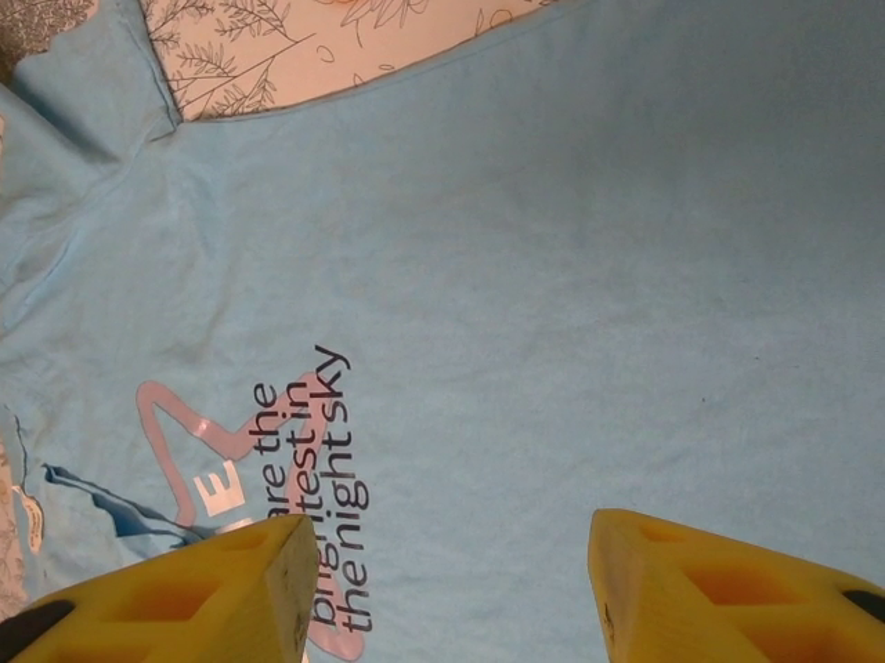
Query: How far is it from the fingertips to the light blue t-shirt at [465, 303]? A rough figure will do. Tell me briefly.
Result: The light blue t-shirt at [465, 303] sits 0.13 m from the gripper's fingertips.
